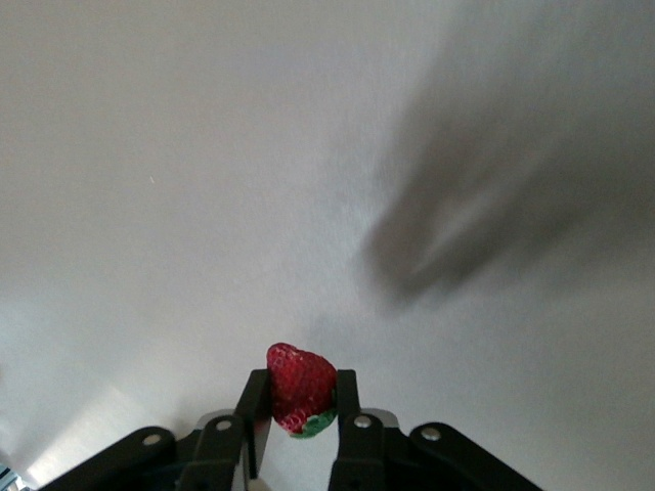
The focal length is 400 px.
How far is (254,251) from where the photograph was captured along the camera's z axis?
7.81 inches

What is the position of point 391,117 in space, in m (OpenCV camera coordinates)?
(0.021, -0.045, 0.138)

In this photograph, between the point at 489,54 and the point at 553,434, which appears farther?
the point at 553,434

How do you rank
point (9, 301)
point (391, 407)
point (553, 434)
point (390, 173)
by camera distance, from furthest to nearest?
point (9, 301) → point (391, 407) → point (553, 434) → point (390, 173)

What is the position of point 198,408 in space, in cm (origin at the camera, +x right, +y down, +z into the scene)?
(-10.3, 12.6, 30.8)

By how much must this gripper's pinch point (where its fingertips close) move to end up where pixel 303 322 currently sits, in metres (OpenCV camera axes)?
(-0.003, -0.020, 0.043)

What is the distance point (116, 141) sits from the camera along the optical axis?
8.05 inches

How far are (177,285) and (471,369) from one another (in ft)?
0.56

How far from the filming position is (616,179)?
0.12 m

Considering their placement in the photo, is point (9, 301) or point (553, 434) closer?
point (553, 434)

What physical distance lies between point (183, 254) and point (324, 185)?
105 millimetres

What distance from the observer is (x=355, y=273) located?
0.18 meters

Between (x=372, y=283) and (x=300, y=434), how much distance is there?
68 millimetres

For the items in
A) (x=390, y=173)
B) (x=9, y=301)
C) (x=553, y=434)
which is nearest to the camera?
(x=390, y=173)

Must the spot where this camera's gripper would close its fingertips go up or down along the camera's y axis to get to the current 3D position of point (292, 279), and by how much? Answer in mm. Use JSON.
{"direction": "up", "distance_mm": 44}

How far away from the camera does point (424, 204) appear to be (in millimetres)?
147

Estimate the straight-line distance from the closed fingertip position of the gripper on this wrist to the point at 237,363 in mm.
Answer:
102

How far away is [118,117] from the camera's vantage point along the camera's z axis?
195 mm

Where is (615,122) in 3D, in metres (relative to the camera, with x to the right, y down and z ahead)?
(0.082, -0.036, 0.112)

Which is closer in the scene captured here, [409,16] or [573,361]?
[409,16]

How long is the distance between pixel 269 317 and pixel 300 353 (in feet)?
0.21

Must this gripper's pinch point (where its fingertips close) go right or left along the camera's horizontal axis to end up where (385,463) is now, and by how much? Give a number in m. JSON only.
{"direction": "right", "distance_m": 0.025}

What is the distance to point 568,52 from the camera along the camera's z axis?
0.361 ft

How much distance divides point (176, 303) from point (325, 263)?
0.12 metres

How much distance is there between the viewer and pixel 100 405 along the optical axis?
399mm

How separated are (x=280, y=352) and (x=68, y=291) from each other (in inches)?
9.43

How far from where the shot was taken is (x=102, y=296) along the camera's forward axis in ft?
0.94
